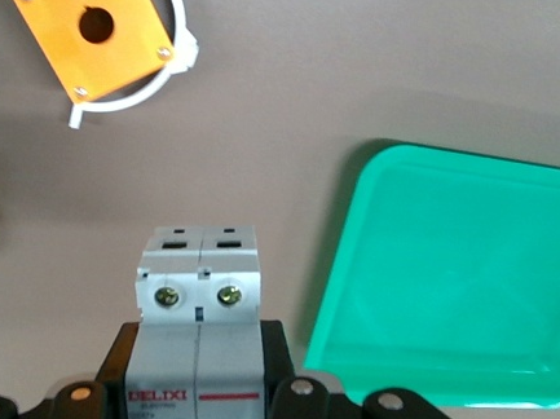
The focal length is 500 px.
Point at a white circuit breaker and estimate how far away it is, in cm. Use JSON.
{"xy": [195, 396], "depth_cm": 12.6}
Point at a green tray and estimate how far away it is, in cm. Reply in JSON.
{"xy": [483, 289], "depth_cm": 49.6}
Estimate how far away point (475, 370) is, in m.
0.527
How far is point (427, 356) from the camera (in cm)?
51.5
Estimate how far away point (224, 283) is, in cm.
14.4
